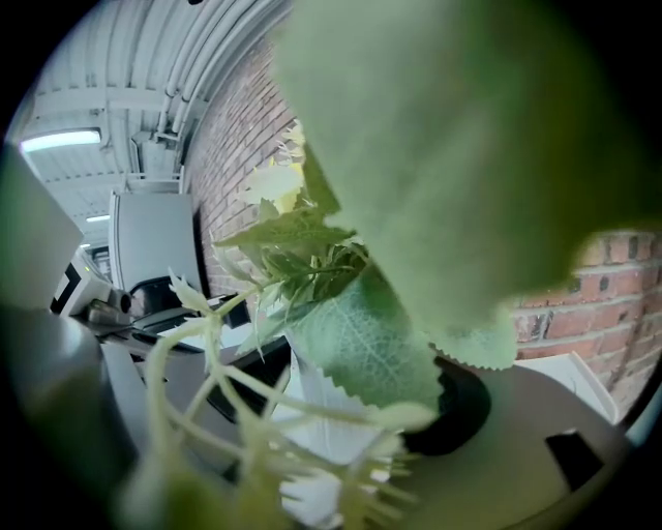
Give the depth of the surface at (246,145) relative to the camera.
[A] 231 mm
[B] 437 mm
B
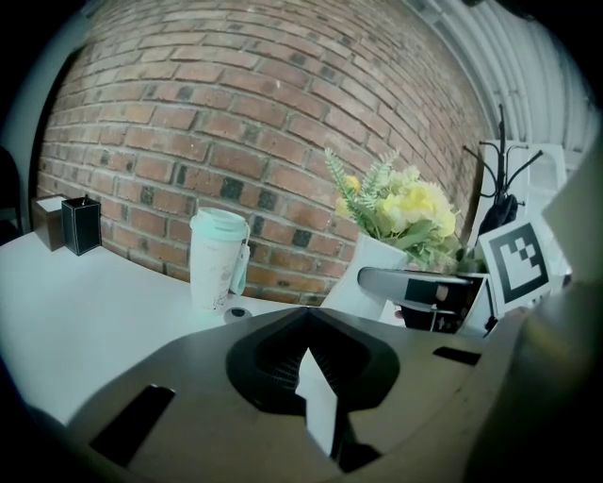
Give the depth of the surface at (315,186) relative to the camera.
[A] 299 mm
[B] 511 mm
A
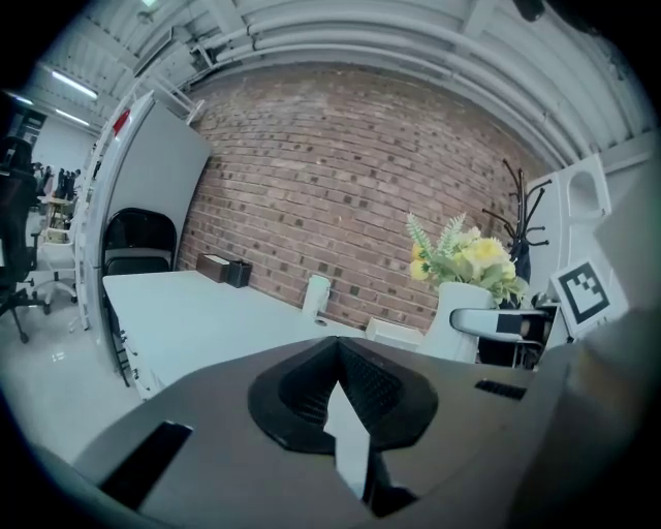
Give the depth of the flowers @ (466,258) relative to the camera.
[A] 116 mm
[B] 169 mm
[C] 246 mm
B
